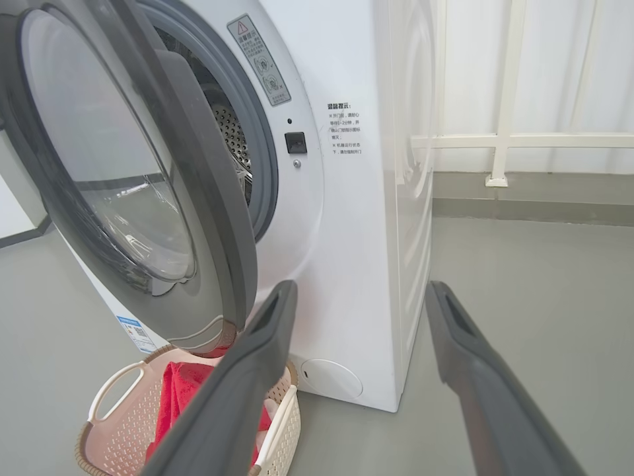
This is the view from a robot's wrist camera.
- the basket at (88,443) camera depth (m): 0.443
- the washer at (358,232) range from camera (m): 0.331
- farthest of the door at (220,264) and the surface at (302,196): surface at (302,196)
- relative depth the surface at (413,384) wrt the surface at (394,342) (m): 0.125
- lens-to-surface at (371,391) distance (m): 0.465
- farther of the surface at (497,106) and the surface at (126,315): surface at (497,106)
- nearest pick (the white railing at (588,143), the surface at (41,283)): white railing at (588,143)
